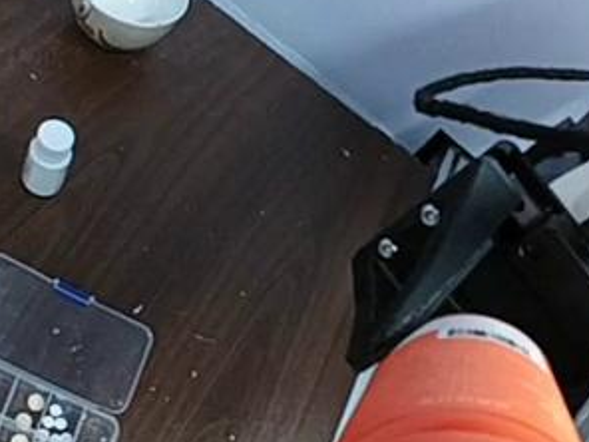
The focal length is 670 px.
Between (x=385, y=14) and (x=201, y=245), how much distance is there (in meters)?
0.36

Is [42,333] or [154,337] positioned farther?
[154,337]

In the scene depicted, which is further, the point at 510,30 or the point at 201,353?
the point at 510,30

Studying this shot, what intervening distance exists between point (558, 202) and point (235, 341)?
344 mm

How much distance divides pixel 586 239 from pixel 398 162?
1.721 ft

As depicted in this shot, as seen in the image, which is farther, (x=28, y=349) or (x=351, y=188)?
(x=351, y=188)

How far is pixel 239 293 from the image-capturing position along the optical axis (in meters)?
0.56

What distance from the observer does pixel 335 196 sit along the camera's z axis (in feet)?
2.21

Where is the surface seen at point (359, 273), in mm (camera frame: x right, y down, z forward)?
(22, 18, 229)

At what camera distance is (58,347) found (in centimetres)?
45.7

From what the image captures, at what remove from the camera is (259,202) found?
0.62 metres

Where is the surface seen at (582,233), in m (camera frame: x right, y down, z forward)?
(0.108, 0.006, 0.236)

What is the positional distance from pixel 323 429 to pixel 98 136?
311mm

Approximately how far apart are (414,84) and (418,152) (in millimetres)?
88

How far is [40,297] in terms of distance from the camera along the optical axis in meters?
0.47

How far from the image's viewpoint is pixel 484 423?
0.09 meters

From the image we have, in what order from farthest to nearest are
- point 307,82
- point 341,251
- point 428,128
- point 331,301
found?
point 428,128, point 307,82, point 341,251, point 331,301

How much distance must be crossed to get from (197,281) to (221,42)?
0.30 m

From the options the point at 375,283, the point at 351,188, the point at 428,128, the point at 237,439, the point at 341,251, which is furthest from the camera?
the point at 428,128

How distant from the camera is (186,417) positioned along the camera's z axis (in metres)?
0.48

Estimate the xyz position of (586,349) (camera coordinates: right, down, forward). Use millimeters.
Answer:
(100, 46, 216)

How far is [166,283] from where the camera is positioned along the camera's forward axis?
0.53m

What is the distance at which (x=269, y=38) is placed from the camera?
0.82 meters
